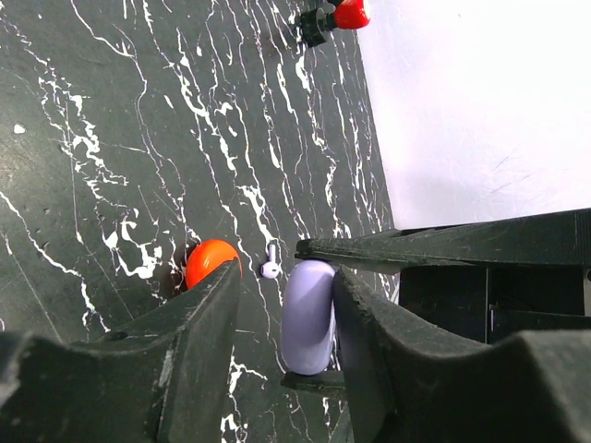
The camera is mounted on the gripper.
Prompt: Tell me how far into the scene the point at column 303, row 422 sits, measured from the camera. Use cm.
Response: 38.6cm.

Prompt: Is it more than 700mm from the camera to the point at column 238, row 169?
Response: No.

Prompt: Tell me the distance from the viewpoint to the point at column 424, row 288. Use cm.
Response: 19.1cm.

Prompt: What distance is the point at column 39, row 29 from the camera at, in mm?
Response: 188mm.

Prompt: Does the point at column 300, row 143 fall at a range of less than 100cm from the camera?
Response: Yes.

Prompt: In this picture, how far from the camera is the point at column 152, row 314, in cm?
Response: 9.1cm.

